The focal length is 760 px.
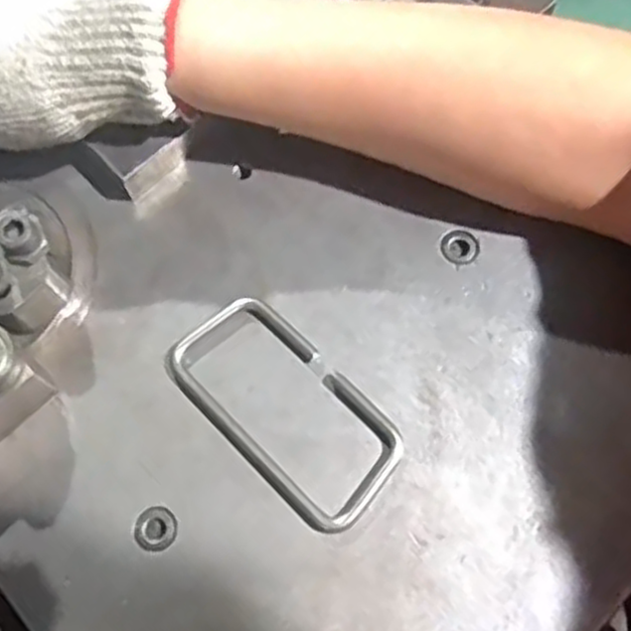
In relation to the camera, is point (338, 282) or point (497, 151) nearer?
point (497, 151)

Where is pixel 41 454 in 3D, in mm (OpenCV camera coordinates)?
(-117, 59, 324)

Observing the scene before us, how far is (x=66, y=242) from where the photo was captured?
0.356 meters

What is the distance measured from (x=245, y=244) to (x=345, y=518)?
129 millimetres

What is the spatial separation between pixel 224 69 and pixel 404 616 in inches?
9.03

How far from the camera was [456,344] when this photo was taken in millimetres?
334

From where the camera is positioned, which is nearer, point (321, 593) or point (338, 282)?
point (321, 593)

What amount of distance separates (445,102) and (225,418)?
0.160m

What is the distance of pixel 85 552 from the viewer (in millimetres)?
311

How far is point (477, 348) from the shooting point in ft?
1.095

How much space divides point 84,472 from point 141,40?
0.181 m

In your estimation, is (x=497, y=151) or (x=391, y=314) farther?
(x=391, y=314)

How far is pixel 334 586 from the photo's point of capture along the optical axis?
302 millimetres

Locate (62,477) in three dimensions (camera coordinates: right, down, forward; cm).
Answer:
(-10.6, 6.8, 32.0)

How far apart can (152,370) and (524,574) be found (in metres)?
0.174

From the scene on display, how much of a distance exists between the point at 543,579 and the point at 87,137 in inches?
10.88

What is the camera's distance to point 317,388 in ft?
1.077

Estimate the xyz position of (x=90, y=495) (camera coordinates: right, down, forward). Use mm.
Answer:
(-93, 74, 318)

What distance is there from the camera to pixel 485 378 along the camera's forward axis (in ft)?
1.081

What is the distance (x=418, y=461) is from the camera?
0.318m

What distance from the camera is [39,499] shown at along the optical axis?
317 mm
